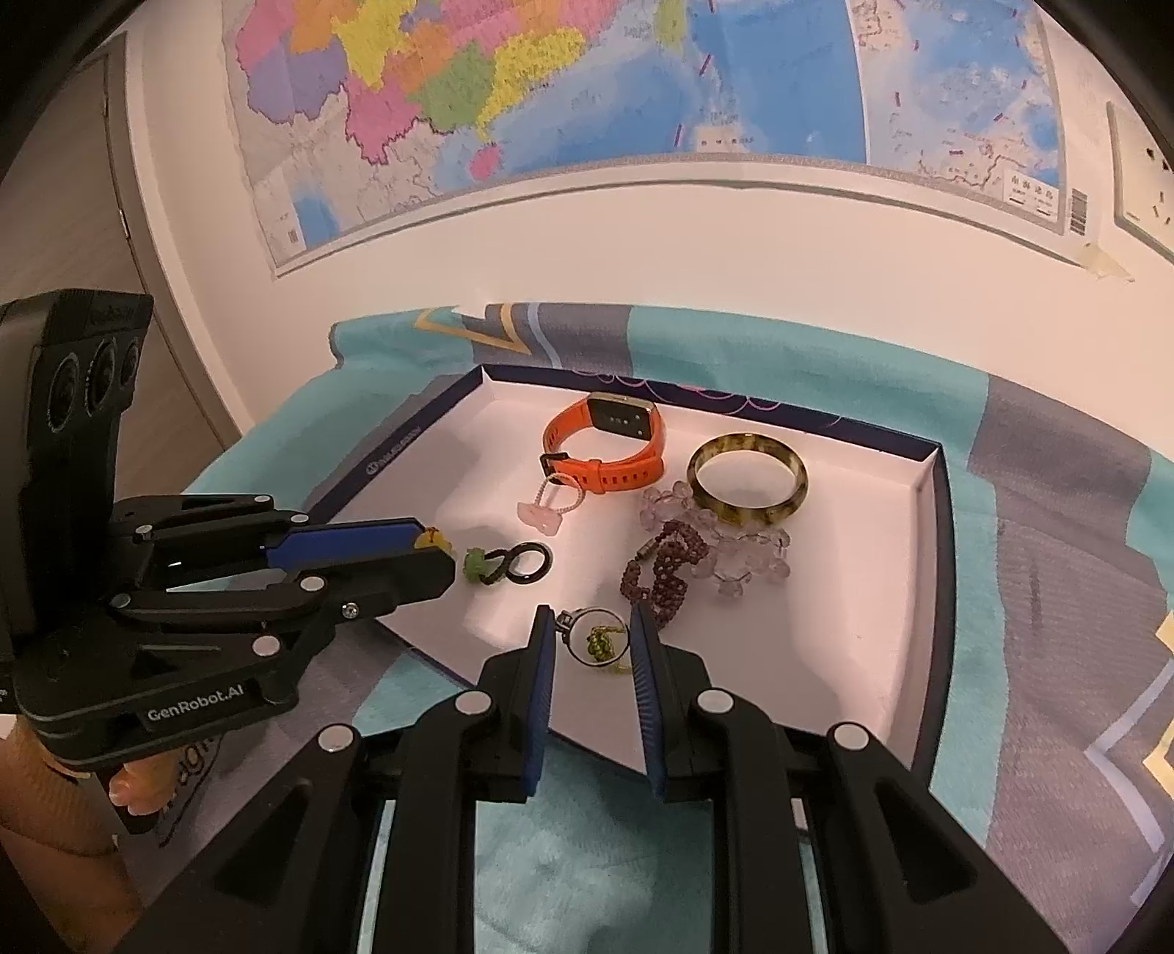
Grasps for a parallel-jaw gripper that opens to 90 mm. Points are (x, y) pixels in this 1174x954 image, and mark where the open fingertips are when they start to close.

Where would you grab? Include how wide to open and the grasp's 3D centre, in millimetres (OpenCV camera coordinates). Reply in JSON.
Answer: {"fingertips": [[583, 793], [619, 732]], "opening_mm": 25, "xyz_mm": [4, 84, 132]}

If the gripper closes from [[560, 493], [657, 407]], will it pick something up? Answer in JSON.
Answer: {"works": false, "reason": "blocked"}

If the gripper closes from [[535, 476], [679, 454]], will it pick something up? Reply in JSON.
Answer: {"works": true}

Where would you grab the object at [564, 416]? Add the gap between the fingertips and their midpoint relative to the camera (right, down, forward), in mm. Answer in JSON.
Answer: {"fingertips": [[533, 456], [679, 454]], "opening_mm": 83, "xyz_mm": [8, -29, 245]}

